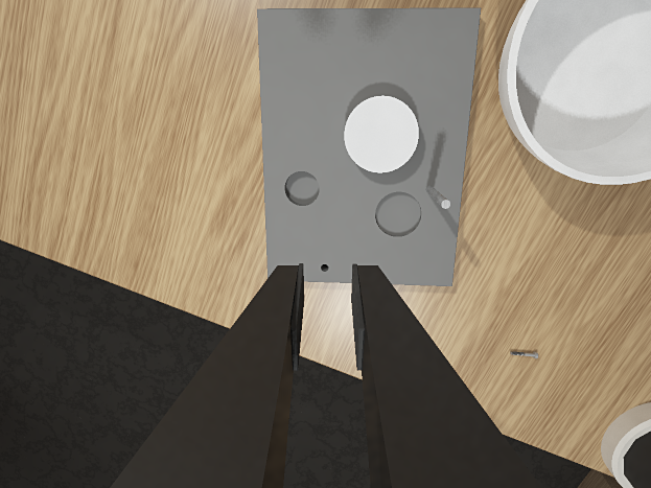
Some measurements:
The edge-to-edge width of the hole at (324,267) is 6 millimeters.
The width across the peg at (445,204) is 5 millimeters.
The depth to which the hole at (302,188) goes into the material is 7 millimeters.
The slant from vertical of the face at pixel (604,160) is 15°.
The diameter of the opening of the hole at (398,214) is 35 millimeters.
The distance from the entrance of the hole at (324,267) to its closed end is 11 millimeters.
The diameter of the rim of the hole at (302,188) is 26 millimeters.
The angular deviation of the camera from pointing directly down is 17°.
